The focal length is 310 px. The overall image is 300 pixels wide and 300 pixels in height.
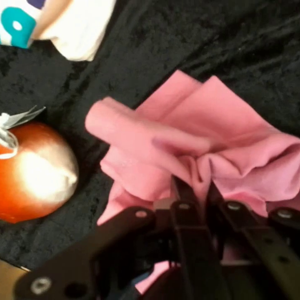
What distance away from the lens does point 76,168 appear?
237 mm

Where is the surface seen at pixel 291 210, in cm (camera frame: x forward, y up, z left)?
(12.3, -2.4, -5.6)

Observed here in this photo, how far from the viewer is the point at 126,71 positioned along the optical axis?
0.245 meters

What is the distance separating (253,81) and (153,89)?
0.254ft

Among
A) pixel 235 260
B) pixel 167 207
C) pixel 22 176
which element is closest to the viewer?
pixel 235 260

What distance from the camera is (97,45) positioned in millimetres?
228

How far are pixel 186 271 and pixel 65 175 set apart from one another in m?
0.161

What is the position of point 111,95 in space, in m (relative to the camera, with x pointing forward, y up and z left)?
(0.252, 0.045, 0.032)

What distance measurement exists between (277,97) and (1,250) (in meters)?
0.308

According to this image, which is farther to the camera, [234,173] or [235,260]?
[234,173]

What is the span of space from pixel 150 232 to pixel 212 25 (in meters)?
0.172

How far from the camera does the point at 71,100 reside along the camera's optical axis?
255 mm

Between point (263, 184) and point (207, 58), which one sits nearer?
point (263, 184)

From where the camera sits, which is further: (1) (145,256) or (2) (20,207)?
(2) (20,207)

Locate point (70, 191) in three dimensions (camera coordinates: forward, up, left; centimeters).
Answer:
(24.1, -3.3, 6.3)

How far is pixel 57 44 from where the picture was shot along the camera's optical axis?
224mm

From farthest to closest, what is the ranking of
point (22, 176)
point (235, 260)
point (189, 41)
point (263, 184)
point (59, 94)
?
1. point (59, 94)
2. point (189, 41)
3. point (22, 176)
4. point (263, 184)
5. point (235, 260)

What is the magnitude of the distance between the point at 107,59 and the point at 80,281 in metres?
0.191

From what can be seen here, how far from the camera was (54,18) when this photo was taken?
0.204 meters

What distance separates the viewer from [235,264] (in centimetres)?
9.8

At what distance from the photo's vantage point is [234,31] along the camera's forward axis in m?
0.228

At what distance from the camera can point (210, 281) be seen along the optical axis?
3.07 inches

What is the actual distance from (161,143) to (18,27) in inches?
5.07
